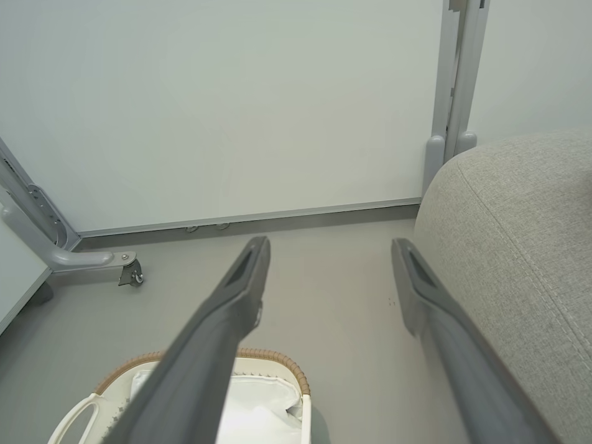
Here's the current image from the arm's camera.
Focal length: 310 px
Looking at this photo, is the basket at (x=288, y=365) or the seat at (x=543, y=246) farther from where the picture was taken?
the basket
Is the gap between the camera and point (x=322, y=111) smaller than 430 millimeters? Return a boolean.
false
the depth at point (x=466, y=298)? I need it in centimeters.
~29.0 centimeters
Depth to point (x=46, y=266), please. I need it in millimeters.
~752 millimeters
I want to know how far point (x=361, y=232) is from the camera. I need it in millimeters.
~779 millimeters
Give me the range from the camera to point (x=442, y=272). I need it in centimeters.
~34.5 centimeters
